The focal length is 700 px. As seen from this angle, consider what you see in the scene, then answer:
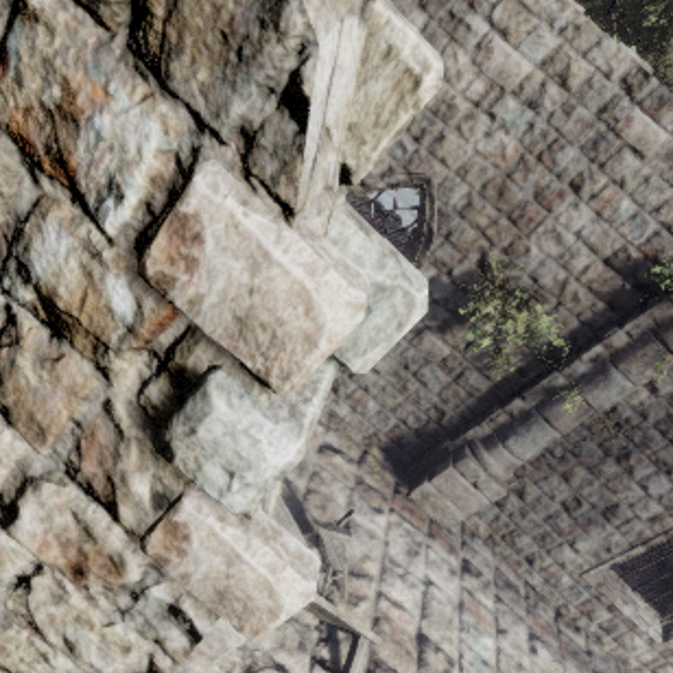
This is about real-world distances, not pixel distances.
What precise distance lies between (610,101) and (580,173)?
3.17 ft

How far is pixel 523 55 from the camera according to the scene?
34.3 ft

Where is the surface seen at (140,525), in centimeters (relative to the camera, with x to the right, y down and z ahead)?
(-68, 66, 230)

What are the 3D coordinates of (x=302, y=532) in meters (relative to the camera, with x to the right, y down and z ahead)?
(-0.54, 2.92, 10.25)

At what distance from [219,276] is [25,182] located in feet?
2.10

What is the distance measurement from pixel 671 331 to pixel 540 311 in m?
1.74

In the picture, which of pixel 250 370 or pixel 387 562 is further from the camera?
pixel 387 562

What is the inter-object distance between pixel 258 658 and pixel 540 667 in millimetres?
6371

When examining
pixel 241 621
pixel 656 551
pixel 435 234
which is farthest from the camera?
pixel 656 551

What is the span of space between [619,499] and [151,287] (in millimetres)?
12743

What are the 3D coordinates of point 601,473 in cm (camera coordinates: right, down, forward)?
(441, 242, 1299)

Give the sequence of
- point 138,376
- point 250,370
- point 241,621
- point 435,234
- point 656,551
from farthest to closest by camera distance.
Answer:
point 656,551 > point 435,234 > point 241,621 > point 138,376 > point 250,370

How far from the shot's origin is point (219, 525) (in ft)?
7.15

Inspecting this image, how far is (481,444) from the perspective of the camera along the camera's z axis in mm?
12641

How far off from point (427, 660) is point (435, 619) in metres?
0.92

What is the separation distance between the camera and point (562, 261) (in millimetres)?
11571

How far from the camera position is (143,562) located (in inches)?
93.2

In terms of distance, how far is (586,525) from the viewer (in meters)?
13.4

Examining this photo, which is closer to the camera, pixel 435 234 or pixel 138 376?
pixel 138 376

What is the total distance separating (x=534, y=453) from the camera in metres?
12.5

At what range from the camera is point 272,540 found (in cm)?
226

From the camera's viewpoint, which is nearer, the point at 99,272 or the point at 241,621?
the point at 99,272

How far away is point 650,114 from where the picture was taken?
417 inches
